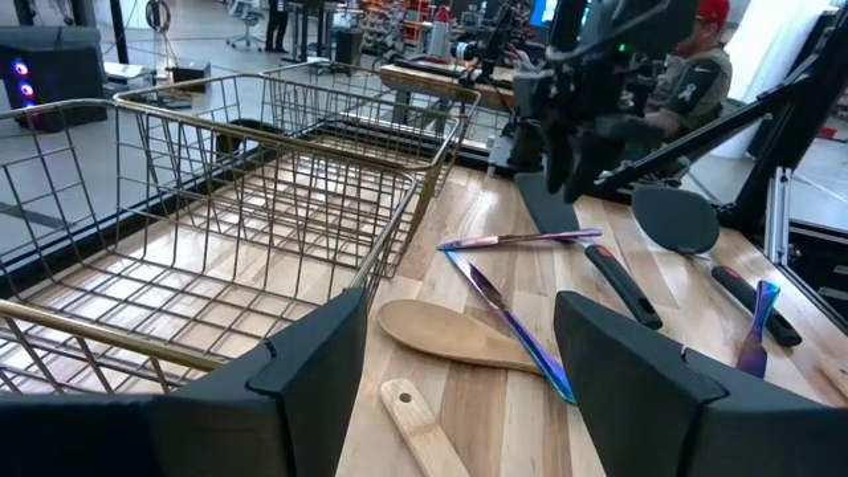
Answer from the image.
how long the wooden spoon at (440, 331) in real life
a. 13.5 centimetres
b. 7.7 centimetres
a. 13.5 centimetres
